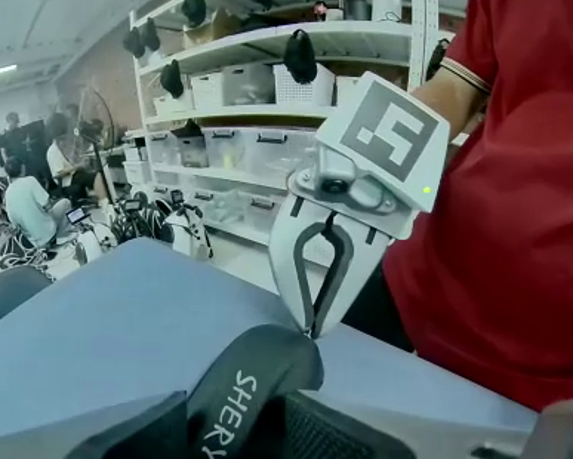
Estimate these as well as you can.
**Question:** Where in the image can you see any case? Write unknown for anything that's not in the picture.
**Answer:** 239,427

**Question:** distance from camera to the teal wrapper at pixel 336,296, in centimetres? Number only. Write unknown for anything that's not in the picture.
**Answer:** unknown

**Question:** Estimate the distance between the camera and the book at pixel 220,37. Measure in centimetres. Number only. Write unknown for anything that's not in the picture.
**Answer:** unknown

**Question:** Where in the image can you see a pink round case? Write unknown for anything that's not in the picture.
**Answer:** unknown

